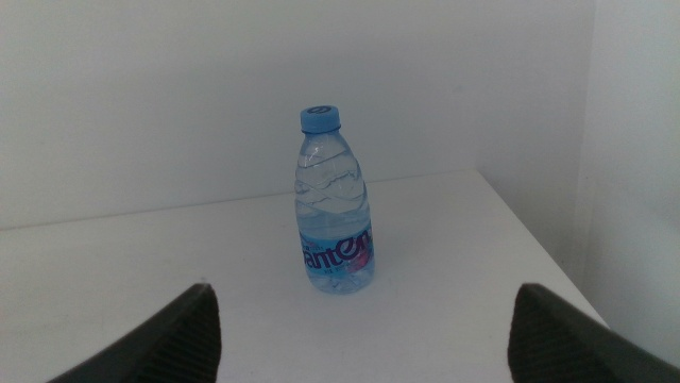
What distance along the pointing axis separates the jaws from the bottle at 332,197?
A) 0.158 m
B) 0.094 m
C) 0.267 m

C

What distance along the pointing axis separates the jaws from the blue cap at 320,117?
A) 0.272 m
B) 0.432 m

A

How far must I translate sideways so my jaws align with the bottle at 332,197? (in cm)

1.4 cm left.

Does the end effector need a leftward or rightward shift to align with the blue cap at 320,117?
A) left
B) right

A

